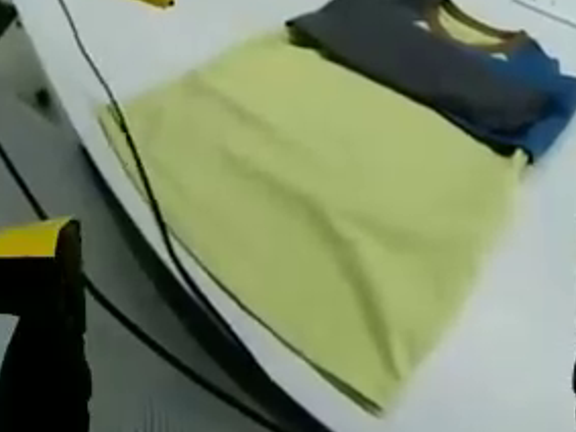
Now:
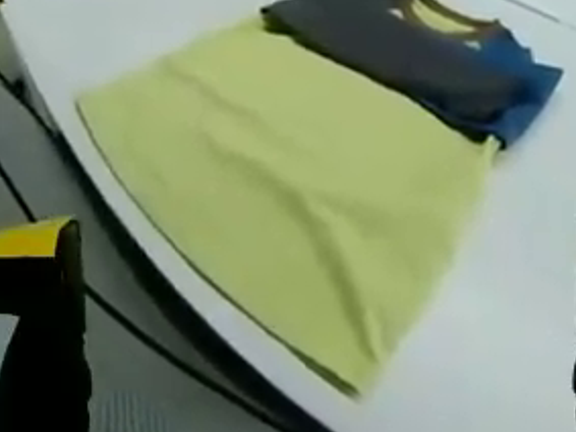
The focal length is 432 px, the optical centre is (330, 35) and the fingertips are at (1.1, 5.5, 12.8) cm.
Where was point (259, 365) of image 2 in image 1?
[282, 382]
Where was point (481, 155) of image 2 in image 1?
[509, 170]
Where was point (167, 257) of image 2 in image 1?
[192, 273]
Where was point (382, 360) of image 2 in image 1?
[405, 378]
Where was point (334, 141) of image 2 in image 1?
[360, 156]
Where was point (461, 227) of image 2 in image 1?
[487, 242]
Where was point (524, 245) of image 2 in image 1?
[550, 260]
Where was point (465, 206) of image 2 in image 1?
[492, 222]
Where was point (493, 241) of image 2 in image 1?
[519, 256]
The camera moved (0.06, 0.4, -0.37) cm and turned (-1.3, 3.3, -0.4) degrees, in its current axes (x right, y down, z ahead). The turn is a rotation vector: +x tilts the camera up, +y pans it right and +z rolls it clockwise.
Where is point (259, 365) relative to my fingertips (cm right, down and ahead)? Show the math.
Same point in image 1: (282, 382)
Lens distortion: too large to triangulate
Depth ~ 20.5 cm
Right of the camera ~ -4.3 cm
Down from the camera ~ 20.3 cm
From the fingertips = (right, down, depth) - fingertips = (-4.3, 20.3, 20.5) - (1.1, 5.5, 12.8) = (-5.4, 14.8, 7.7) cm
Between the fingers? no
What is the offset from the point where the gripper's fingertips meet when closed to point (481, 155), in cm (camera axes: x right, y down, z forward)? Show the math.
Same point in image 1: (509, 170)
Lens distortion: too large to triangulate
Depth ~ 34.9 cm
Right of the camera ~ 13.2 cm
Down from the camera ~ 10.5 cm
From the fingertips = (right, down, depth) - fingertips = (13.2, 10.5, 34.9) - (1.1, 5.5, 12.8) = (12.1, 5.0, 22.1) cm
Between the fingers? no
